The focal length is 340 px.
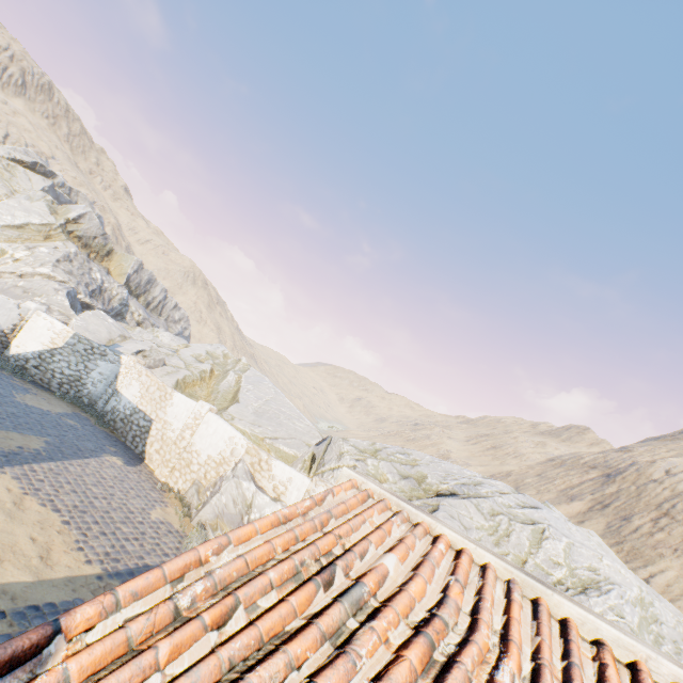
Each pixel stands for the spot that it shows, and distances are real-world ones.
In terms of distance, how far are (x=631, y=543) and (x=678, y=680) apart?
4080 centimetres

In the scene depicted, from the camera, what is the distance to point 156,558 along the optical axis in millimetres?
8500

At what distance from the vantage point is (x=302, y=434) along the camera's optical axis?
56.1 ft

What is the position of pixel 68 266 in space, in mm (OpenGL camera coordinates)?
(-21583, 5955, -27031)

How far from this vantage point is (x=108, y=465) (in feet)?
39.7

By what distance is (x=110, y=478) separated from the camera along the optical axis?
37.0 feet

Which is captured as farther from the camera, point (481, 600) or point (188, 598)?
point (481, 600)

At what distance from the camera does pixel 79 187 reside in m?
69.1

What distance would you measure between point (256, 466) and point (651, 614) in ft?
44.3

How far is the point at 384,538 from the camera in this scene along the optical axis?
263 cm

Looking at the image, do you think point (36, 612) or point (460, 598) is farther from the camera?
point (36, 612)

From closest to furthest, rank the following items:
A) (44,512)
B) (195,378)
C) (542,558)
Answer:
(44,512), (542,558), (195,378)

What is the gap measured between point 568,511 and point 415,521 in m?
47.7

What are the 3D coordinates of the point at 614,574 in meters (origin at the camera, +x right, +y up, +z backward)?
(8.87, -7.59, -11.11)

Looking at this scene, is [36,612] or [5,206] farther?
[5,206]

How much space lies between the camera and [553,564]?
10.2 metres

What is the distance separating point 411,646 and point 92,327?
24.3 meters

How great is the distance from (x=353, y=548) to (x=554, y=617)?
1.49 metres

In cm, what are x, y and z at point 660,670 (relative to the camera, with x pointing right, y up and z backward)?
(197, -203, -211)

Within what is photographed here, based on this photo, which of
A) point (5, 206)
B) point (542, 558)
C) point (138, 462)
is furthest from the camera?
point (5, 206)

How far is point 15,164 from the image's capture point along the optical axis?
3753 centimetres

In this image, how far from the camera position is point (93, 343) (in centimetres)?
1767

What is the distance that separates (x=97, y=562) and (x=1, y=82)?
11683cm
